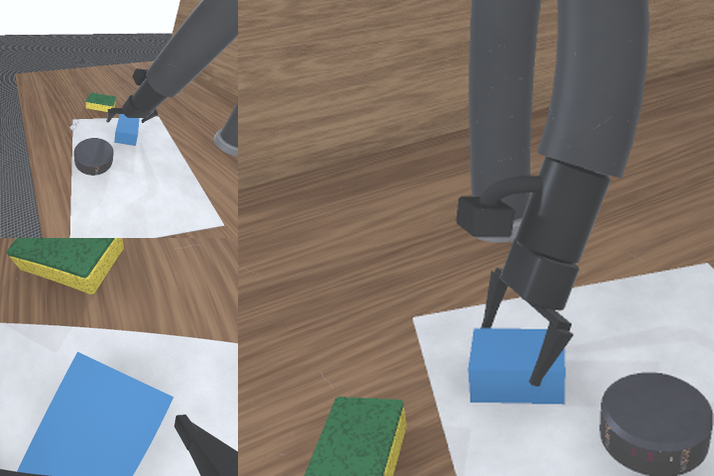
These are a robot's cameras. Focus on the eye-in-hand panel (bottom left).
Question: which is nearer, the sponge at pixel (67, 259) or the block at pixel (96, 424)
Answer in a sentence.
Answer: Of the sponge at pixel (67, 259) and the block at pixel (96, 424), the camera is closer to the block.

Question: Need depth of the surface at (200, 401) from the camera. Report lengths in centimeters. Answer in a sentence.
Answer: The distance from the camera to the surface at (200, 401) is 13.6 cm.

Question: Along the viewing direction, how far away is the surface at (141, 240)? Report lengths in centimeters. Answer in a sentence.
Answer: From the lens, the surface at (141, 240) is about 17.8 cm away.

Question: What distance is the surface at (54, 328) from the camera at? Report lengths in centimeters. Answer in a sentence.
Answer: From the viewpoint of this photo, the surface at (54, 328) is 16.0 cm away.

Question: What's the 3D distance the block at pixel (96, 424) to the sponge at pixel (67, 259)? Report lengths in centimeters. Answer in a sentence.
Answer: Between the block at pixel (96, 424) and the sponge at pixel (67, 259), the distance is 11.6 cm.

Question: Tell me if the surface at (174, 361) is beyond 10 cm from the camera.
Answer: yes

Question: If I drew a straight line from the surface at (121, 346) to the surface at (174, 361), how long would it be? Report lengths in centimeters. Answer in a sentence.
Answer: From the surface at (121, 346) to the surface at (174, 361) it is 3.9 cm.

